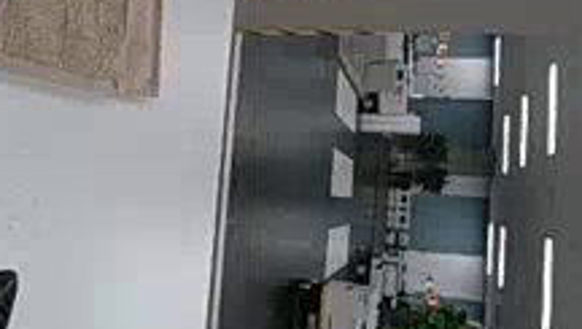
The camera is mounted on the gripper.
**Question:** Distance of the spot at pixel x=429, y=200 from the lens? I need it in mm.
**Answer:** 13393 millimetres.

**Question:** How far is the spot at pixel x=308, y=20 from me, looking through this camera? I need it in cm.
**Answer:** 270.8 centimetres.

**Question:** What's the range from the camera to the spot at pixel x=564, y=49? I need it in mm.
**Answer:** 7637 millimetres.

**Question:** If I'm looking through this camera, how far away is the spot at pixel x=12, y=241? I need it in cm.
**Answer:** 29.9 centimetres.

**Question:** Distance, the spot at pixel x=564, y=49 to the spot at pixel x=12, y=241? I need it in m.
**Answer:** 8.314 metres.

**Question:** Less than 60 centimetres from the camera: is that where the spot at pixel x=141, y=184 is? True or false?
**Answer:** True.

